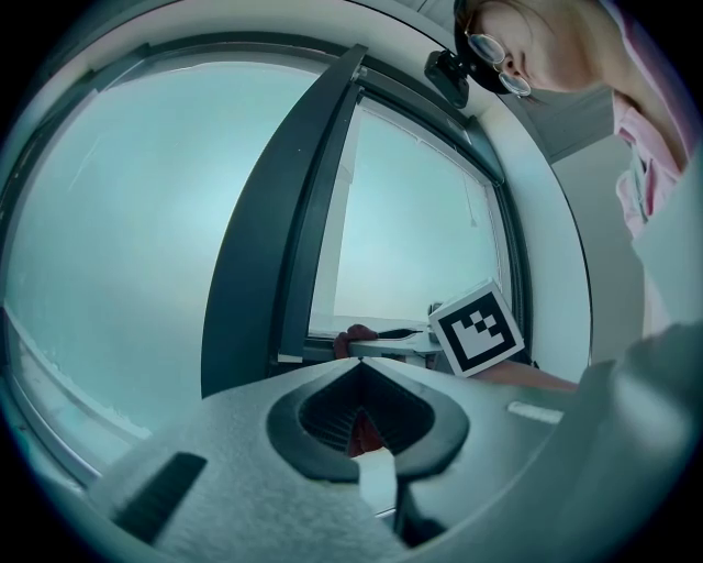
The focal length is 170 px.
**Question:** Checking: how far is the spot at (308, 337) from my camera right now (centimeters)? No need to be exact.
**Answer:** Roughly 24 cm.

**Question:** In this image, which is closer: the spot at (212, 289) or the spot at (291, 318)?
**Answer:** The spot at (212, 289) is closer to the camera.

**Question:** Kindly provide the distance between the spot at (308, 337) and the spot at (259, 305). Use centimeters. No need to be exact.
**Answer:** Best guess: 10 cm.

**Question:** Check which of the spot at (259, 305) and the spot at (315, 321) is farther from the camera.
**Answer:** the spot at (315, 321)

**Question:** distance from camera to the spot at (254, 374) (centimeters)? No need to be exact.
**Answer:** 15 cm, roughly.

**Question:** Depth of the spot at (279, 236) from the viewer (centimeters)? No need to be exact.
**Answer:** Its depth is about 19 cm.

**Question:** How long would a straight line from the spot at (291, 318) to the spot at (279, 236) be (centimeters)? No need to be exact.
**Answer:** 10 cm or so.

